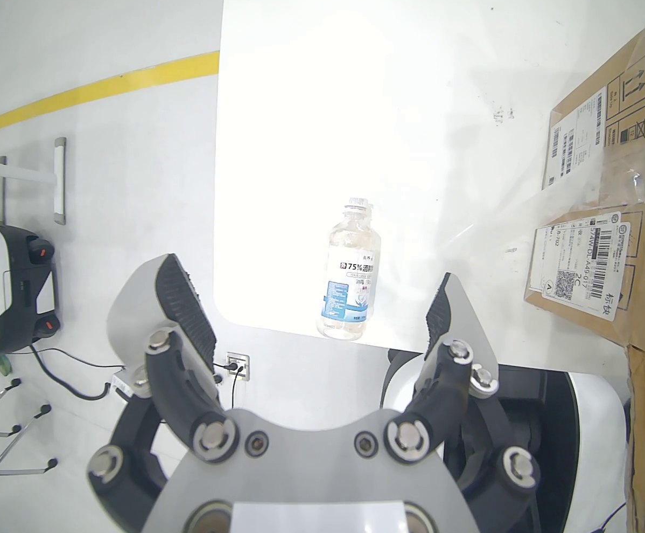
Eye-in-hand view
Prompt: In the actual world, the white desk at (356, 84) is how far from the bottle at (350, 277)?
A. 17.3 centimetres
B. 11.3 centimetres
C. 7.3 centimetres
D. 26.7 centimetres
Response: D. 26.7 centimetres

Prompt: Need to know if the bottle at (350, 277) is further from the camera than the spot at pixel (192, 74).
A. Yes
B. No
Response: B. No

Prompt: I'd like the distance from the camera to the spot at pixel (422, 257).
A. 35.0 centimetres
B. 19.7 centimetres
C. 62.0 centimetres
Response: A. 35.0 centimetres

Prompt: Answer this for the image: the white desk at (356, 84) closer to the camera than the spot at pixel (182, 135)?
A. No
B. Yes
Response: B. Yes

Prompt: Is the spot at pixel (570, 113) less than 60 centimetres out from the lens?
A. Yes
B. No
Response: A. Yes

